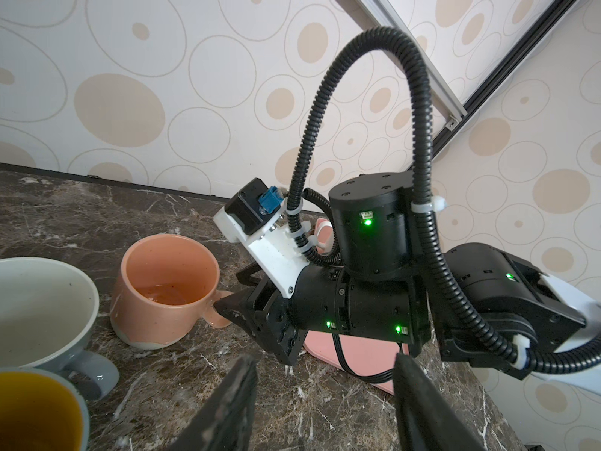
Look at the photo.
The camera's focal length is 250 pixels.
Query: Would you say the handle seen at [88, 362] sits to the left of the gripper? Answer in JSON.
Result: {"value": true}
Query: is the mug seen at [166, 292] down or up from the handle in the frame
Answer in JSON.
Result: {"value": "up"}
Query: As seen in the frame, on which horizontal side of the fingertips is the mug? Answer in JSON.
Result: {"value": "left"}
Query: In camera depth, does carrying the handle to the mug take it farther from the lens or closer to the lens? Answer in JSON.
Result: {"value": "farther"}
